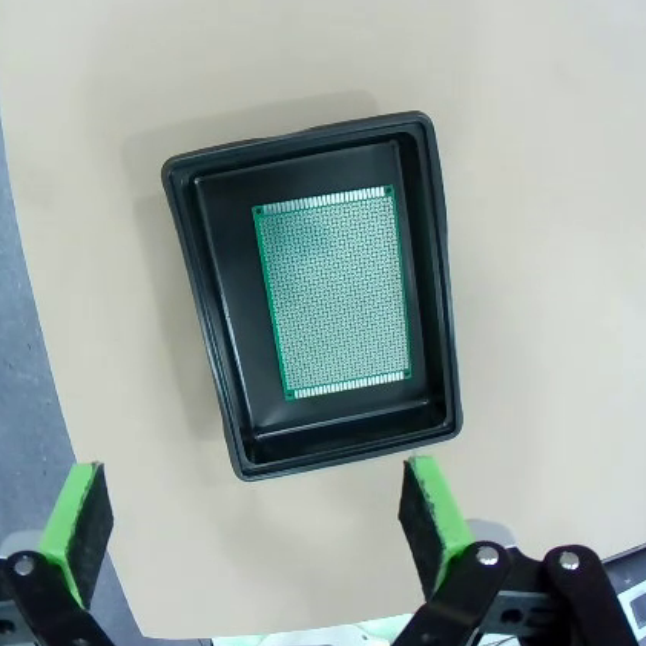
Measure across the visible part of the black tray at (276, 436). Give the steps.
Actual size ≈ 13.3 cm
Edges: (200, 320), (447, 271)
Apparent size = √((447 − 200)² + (320 − 271)²) = 252 px
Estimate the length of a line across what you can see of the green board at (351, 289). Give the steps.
Actual size ≈ 7.8 cm
Edges: (269, 303), (402, 281)
Apparent size = √((402 − 269)² + (303 − 281)²) = 135 px
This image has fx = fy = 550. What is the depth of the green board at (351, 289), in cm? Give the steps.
Depth = focal length × actual size ÷ apparent size = 550 × 7.8 ÷ 135 = 31.8 cm
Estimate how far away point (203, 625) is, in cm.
39.8
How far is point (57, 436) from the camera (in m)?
1.308
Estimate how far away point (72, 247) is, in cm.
30.3
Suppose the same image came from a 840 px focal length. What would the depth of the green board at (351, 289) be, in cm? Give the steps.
Depth = focal length × actual size ÷ apparent size = 840 × 7.8 ÷ 135 = 48.5 cm
